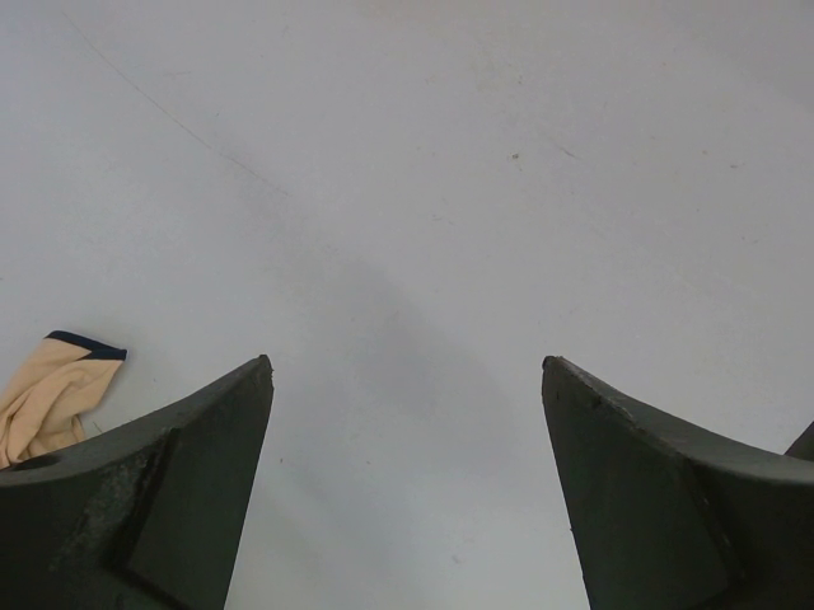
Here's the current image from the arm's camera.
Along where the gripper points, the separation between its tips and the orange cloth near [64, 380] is 7.9 cm.
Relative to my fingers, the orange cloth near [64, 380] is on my left.
